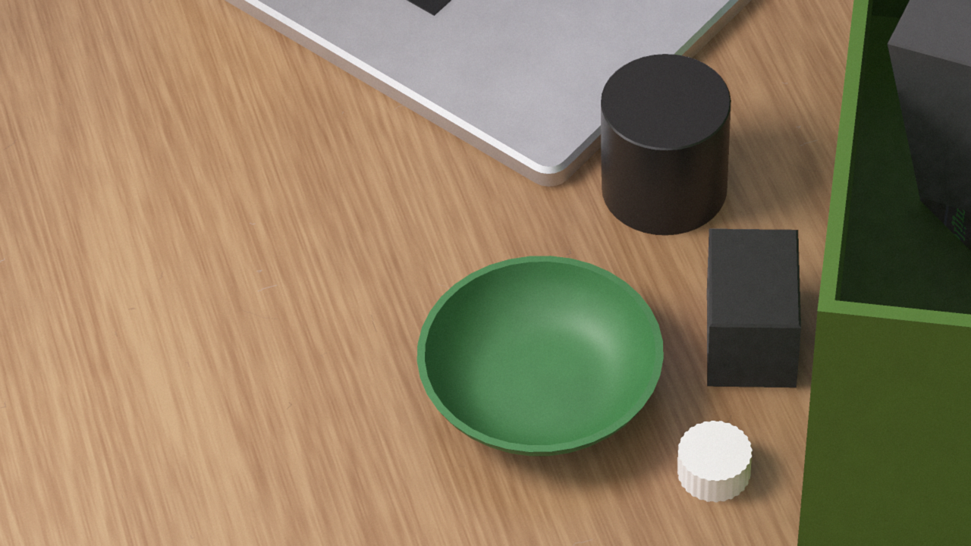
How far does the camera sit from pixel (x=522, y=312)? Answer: It's 112.3cm away.
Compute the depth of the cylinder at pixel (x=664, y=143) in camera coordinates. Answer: Around 111.6cm.
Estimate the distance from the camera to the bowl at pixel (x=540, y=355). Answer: The camera is 111.5cm from the bowl at pixel (x=540, y=355).
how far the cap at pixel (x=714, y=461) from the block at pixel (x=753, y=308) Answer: Just about 6.0cm.
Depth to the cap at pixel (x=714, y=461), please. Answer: It's 106.8cm away.
